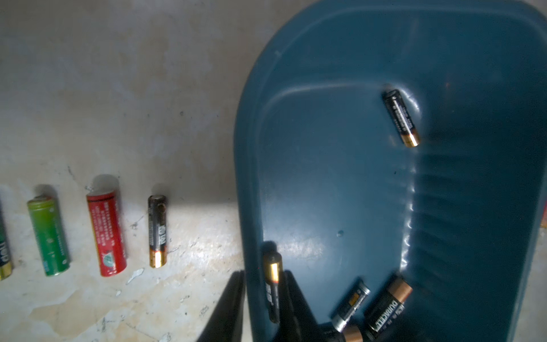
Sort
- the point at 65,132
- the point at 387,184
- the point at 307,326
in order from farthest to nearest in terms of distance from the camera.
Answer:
the point at 387,184
the point at 65,132
the point at 307,326

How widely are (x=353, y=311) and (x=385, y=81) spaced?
16.8cm

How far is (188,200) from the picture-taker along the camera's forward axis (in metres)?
0.128

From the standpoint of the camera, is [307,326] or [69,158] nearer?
[307,326]

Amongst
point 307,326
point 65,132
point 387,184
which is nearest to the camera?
point 307,326

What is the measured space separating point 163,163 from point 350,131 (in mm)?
124

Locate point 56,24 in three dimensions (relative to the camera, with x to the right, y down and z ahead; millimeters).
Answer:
(-110, -72, 99)

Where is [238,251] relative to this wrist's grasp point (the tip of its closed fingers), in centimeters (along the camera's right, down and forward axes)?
(-2.1, 0.5, 4.6)

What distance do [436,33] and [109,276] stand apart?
220 mm

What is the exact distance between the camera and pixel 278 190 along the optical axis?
5.17 inches

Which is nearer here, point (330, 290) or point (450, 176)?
point (450, 176)

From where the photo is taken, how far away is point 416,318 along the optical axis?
0.155 m

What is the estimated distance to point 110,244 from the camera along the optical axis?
0.366 feet

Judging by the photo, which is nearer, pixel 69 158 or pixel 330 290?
pixel 69 158

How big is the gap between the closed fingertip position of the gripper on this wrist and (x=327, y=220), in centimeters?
6.7

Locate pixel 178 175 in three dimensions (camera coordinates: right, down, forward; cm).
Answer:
(-5.7, 0.2, 12.4)

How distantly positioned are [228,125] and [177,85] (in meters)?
0.037

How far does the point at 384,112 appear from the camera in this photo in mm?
130

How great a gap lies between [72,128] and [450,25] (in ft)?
0.627

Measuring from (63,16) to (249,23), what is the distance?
0.320ft

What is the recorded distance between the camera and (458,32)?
82 millimetres

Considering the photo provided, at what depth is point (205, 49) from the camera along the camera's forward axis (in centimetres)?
11.5

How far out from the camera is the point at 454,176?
12.2cm

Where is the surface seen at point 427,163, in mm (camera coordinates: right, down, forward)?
(113, -5, 134)

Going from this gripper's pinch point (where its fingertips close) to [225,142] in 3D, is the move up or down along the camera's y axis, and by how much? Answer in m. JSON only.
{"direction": "up", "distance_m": 0.068}

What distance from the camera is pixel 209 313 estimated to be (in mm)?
146

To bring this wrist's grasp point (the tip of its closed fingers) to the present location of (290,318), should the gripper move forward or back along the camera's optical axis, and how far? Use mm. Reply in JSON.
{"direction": "back", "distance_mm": 25}
